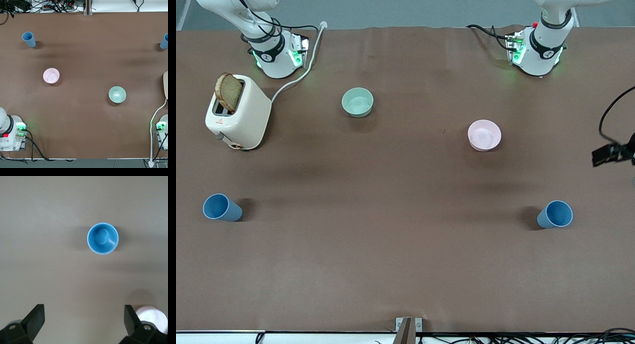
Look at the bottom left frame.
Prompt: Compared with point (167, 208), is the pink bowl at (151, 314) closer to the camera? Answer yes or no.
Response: No

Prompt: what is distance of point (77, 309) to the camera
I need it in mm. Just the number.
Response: 535

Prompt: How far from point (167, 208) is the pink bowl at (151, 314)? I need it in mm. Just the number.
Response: 387

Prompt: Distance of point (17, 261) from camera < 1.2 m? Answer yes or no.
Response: Yes

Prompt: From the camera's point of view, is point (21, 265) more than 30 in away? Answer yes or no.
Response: No

